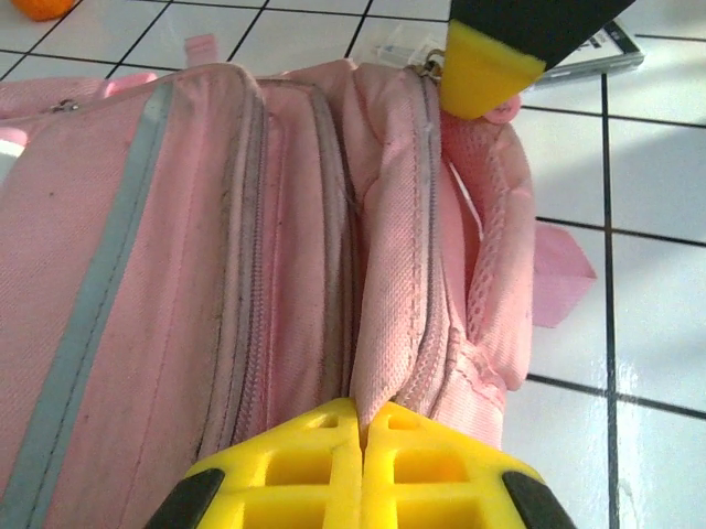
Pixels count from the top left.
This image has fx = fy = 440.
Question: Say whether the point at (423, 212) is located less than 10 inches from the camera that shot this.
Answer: Yep.

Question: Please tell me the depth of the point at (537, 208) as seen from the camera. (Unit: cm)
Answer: 26.8 centimeters.

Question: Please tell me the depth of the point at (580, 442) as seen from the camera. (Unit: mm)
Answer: 200 millimeters.

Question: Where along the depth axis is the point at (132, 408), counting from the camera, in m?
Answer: 0.142 meters.

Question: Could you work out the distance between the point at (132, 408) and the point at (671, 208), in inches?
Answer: 11.9 inches.

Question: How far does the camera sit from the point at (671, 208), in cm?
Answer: 26.0 centimeters.

